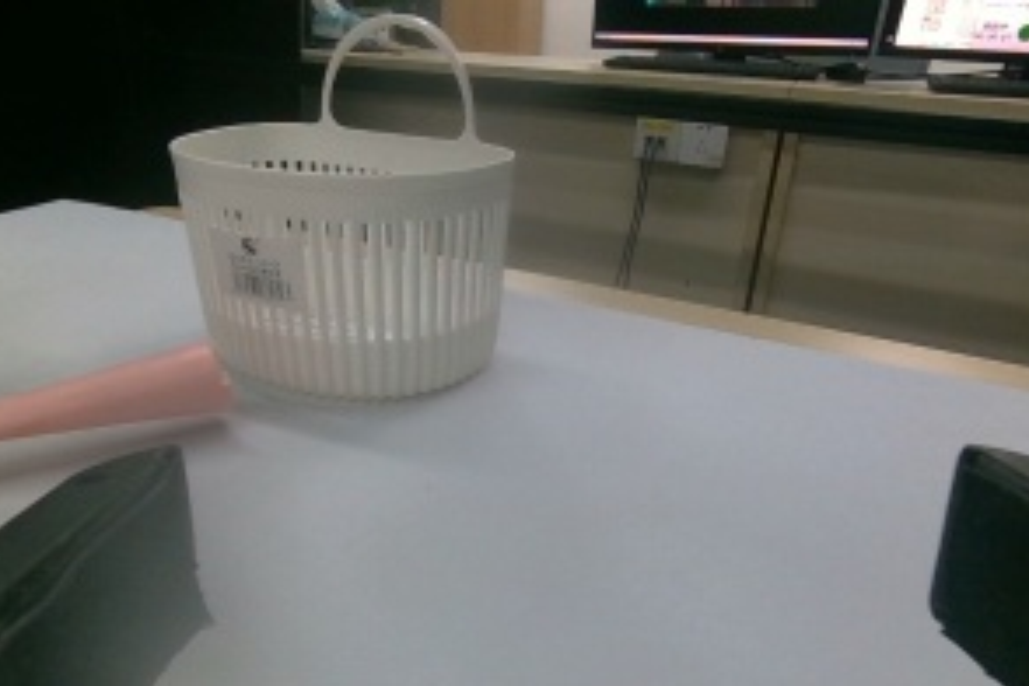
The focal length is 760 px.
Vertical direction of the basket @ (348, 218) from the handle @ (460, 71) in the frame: down
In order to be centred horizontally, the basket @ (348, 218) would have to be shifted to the right.
